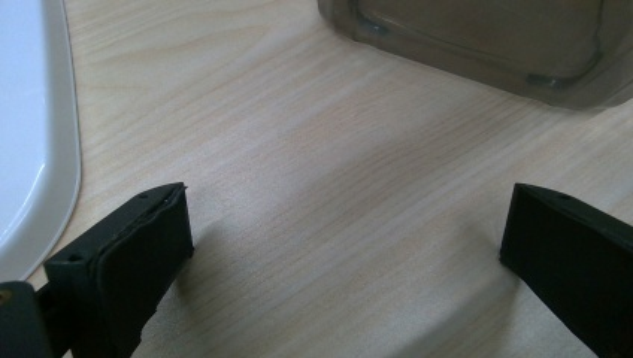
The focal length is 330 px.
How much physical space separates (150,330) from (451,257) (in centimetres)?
9.0

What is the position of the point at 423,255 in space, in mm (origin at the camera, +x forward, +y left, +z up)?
(98, -32, -23)

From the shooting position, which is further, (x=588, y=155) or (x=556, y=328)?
(x=588, y=155)

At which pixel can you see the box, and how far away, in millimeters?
(484, 36), 138 millimeters

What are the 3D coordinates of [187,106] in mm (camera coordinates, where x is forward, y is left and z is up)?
(123, 49, 28)

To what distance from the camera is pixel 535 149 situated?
11.4cm

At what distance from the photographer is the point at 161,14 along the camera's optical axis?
14.6 centimetres

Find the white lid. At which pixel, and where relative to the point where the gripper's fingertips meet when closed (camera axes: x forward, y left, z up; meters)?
(30, 134), offset (0.003, 0.114, 0.024)

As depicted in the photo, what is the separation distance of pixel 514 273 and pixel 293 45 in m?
0.12

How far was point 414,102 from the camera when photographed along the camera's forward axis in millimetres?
123

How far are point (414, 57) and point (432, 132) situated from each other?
3.7cm

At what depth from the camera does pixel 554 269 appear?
7.0cm

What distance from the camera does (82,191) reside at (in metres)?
0.11

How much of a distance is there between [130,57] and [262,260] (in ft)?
0.34

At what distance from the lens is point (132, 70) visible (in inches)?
5.19

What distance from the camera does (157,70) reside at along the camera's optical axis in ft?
0.43

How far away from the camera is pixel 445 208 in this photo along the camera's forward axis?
0.10m

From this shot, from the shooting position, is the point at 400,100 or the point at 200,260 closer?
the point at 200,260

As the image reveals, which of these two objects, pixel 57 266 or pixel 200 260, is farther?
pixel 200 260
